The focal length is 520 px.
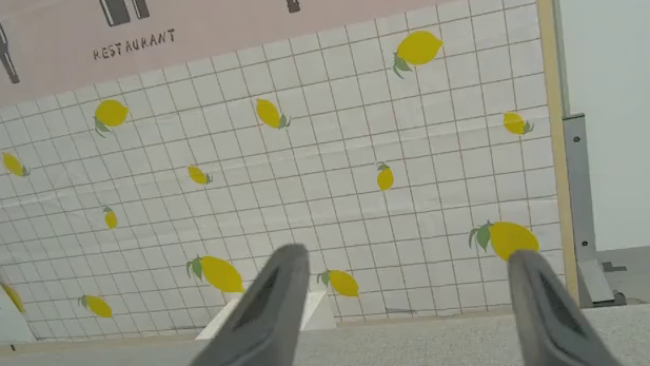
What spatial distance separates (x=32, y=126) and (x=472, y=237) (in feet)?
2.905

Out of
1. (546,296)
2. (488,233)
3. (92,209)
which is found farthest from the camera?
(92,209)

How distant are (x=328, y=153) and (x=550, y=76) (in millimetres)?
389

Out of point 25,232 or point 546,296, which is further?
point 25,232

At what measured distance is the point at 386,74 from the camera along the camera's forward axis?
0.857 m

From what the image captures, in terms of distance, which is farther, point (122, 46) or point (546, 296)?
point (122, 46)

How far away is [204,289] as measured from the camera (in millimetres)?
1121

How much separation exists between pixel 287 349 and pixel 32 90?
1.149 meters

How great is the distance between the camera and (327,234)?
98.6 cm

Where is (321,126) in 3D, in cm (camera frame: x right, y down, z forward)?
(-0.2, -9.7, 92.0)

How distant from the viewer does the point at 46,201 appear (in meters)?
1.167

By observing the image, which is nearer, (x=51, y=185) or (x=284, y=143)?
(x=284, y=143)

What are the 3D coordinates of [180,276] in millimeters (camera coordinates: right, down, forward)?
(-298, 199, 1130)

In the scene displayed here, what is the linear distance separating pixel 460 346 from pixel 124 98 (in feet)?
2.749

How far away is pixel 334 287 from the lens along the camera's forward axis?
1017 mm

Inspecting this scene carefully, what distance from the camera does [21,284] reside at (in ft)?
4.207

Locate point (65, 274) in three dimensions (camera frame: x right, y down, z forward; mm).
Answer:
(-574, 207, 1229)

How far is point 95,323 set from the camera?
1258mm

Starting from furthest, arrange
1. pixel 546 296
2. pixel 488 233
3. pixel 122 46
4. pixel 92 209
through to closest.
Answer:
pixel 92 209 > pixel 122 46 > pixel 488 233 > pixel 546 296

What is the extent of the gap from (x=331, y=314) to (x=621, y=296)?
0.539 metres

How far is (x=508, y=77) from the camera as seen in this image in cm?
79.6

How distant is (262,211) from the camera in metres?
1.012

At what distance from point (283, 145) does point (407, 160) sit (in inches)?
8.80
